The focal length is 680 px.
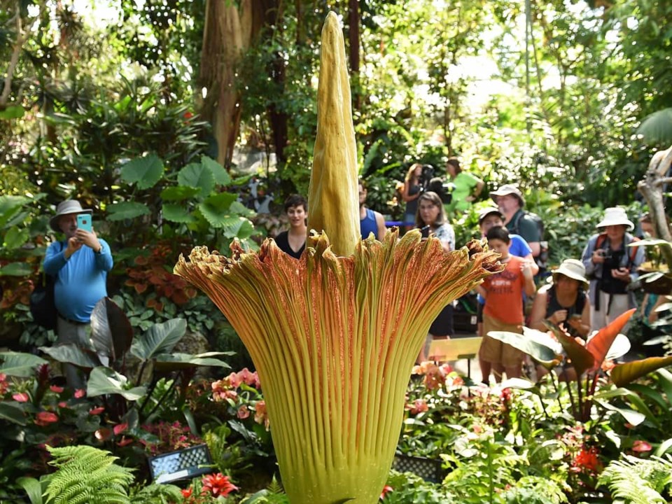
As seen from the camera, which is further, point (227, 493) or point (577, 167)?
point (577, 167)

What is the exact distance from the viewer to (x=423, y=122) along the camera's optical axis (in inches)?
440

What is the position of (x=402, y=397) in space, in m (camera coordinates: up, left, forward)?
(-0.22, -0.10, 1.02)

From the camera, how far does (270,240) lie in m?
0.83

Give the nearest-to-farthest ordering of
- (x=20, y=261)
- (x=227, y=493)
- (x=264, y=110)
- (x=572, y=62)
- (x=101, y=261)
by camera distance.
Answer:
(x=227, y=493), (x=101, y=261), (x=20, y=261), (x=264, y=110), (x=572, y=62)

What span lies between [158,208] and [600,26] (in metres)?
10.3

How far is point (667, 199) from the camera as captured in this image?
773cm

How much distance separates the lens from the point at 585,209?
8727 millimetres

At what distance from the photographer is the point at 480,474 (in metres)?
2.07

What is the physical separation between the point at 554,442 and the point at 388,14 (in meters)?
8.73

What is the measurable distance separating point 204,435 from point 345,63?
6.71 feet

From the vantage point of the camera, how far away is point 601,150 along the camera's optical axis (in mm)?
10523

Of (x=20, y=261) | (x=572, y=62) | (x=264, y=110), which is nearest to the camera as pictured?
(x=20, y=261)

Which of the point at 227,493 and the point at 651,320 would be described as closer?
the point at 227,493

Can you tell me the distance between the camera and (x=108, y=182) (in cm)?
622

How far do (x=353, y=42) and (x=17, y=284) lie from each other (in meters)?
5.95

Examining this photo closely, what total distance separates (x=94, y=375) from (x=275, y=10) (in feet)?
21.9

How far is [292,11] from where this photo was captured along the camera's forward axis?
8.55 meters

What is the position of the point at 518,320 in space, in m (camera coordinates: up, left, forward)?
(-0.37, -0.97, 3.62)

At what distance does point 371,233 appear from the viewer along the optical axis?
0.89 metres

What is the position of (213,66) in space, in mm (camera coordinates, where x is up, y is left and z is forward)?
(2073, 1370, 7590)

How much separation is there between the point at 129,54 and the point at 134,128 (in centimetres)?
364

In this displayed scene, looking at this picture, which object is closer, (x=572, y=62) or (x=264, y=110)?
(x=264, y=110)
